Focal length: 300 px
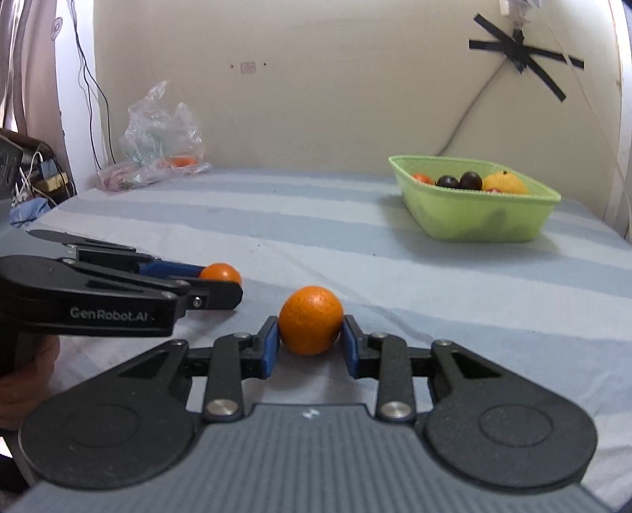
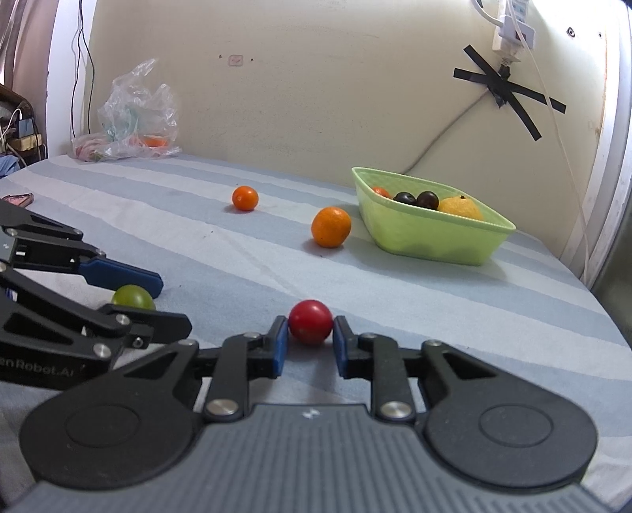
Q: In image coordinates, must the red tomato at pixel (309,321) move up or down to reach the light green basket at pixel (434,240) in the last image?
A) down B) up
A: B
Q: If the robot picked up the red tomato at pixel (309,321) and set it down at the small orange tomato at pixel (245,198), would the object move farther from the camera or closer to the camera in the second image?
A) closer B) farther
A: B
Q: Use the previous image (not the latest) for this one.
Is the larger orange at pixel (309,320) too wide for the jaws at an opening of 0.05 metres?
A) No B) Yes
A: A
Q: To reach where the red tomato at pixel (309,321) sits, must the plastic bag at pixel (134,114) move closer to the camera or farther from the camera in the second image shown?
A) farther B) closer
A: B
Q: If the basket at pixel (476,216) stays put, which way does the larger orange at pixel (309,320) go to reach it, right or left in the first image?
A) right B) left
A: A
